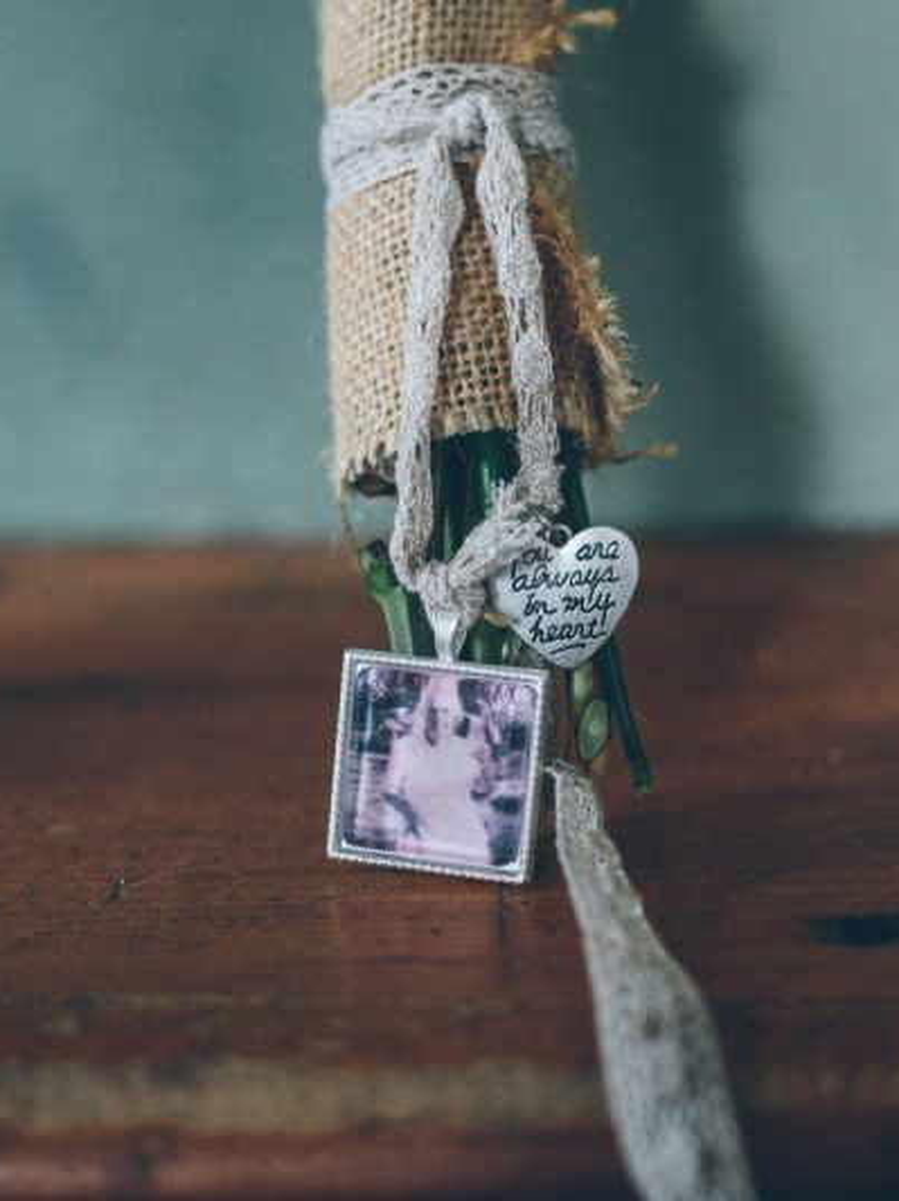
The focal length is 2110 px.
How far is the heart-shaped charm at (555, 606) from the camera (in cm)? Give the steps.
Opposite edges: (517, 637), (634, 541)
Actual size ≈ 2.0 cm
Apparent size = √((634 - 517)² + (637 - 541)²) = 151 px
Distance from the camera = focal length · actual size / apparent size = 2110 · 2.0 / 151 = 27.9 cm
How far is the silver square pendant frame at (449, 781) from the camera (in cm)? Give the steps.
Opposite edges: (451, 663), (428, 874)
Actual size ≈ 2.9 cm
Apparent size = √((451 - 428)² + (874 - 663)²) = 212 px
Distance from the camera = focal length · actual size / apparent size = 2110 · 2.9 / 212 = 28.9 cm
